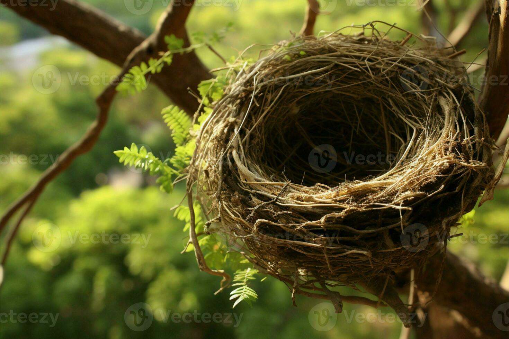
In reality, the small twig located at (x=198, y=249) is 0.003 m wide.
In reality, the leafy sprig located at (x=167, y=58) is 0.013 m wide.
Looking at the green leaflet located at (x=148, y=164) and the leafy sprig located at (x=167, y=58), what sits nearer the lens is the green leaflet.
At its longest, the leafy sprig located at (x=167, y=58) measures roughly 0.061 m.
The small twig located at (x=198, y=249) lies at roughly 0.262 m from the camera.
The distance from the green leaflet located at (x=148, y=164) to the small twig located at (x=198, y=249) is 0.040 m.
